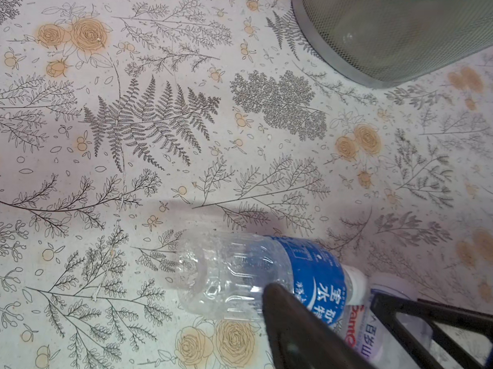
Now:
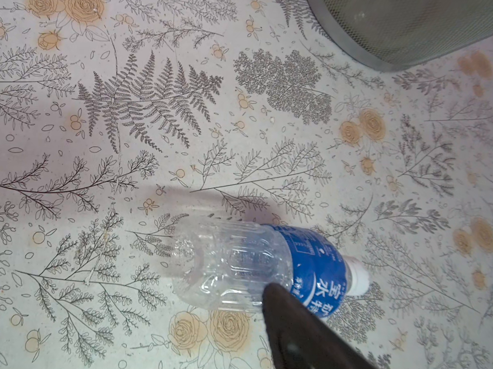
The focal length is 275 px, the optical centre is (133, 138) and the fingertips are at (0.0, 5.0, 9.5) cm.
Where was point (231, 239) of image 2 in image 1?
[232, 246]
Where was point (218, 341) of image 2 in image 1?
[225, 356]
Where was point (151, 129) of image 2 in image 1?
[153, 149]
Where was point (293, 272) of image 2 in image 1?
[293, 276]
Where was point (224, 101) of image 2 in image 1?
[222, 120]
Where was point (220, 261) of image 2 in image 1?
[222, 268]
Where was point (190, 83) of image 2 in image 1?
[189, 104]
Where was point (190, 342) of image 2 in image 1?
[196, 357]
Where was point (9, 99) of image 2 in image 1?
[19, 123]
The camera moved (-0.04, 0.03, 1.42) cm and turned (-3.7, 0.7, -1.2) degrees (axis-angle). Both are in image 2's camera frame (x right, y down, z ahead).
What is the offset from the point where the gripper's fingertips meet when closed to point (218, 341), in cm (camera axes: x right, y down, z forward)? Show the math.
Match in image 1: (225, 356)
Lens distortion: small
Without the rotation = (225, 356) rotated by (3.7, -0.7, 1.2) degrees = (213, 329)
Disparity in y = 329 − 341 = -12 px
Pixels from centre = 329 − 138 = 191 px
Depth = (focal length × move down − pixels from centre × move ahead) ÷ disparity = (275 × 0.03 − 191 × 1.42) ÷ (-12) = (8.25 − 271.22) ÷ (-12) = -262.97 ÷ (-12) = 21.9 cm
Right of the camera ≈ 6.8 cm
Down from the camera ≈ 15.2 cm
Offset = (right, down, depth) − fingertips = (6.8, 15.2, 21.9) − (0.0, 5.0, 9.5) = (6.8, 10.2, 12.4) cm
Would the fingertips close on that exact spot? no
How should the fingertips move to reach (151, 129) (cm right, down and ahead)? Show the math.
Match in image 1: (153, 149)
Lens distortion: small
Without the rotation = (153, 149) rotated by (3.7, -0.7, 1.2) degrees = (150, 132)
Disparity in y = 132 − 129 = 3 px, too small to triangulate
Estimated depth ≈ 26.2 cm
Right of the camera = (x − centre x) × depth ÷ focal length = (151 − 133) × 26.2 ÷ 275 = 1.7 cm
Down from the camera = (y − centre y) × depth ÷ focal length = (129 − 138) × 26.2 ÷ 275 = -0.9 cm
Offset = (right, down, depth) − fingertips = (1.7, -0.9, 26.2) − (0.0, 5.0, 9.5) = (1.7, -5.9, 16.7) cm
Would the fingertips close on that exact spot? no
